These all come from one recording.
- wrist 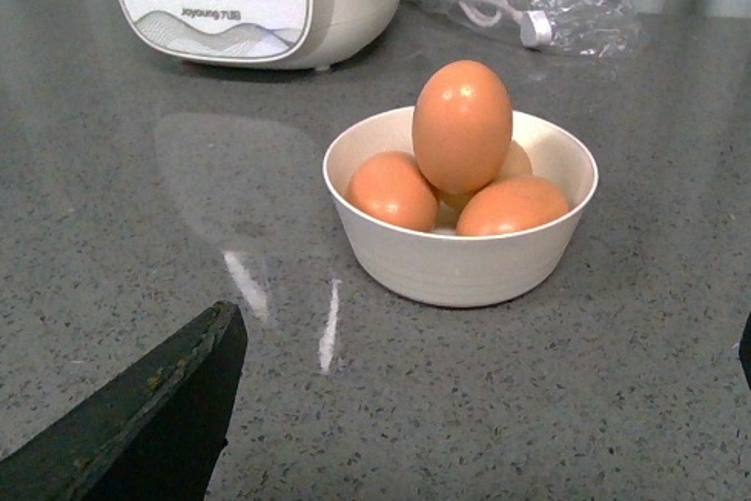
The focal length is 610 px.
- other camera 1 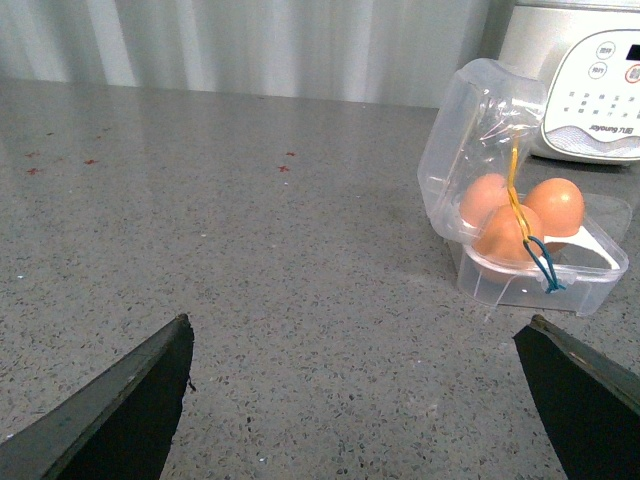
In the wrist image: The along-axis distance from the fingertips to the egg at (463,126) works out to 15 cm.
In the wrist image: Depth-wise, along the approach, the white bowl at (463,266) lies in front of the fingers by 11 cm.
